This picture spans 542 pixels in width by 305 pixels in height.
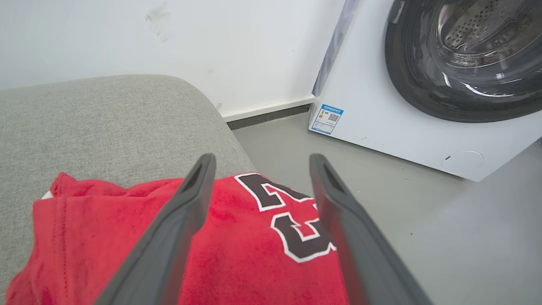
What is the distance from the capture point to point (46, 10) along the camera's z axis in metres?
0.350

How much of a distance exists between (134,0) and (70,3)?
102 mm

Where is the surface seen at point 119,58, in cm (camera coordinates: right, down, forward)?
(-31.1, -19.3, 46.0)

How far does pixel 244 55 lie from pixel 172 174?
0.473 m

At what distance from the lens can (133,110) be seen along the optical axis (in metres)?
0.273

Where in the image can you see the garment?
[241,251]

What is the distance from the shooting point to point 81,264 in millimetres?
121

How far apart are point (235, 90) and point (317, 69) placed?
29.7cm

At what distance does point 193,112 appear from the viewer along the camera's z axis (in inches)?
12.09

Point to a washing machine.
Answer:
(436,96)

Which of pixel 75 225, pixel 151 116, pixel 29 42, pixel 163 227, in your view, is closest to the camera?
pixel 163 227

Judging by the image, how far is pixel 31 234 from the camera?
6.12 inches

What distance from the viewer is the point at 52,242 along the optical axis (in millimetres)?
121

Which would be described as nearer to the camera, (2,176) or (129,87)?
(2,176)

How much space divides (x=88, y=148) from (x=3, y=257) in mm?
107

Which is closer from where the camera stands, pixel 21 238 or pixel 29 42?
pixel 21 238

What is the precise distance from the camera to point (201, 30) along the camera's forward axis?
50.8 centimetres

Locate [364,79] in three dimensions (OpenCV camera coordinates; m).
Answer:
(0.253, -0.199, 0.646)

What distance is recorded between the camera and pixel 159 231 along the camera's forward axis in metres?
0.066
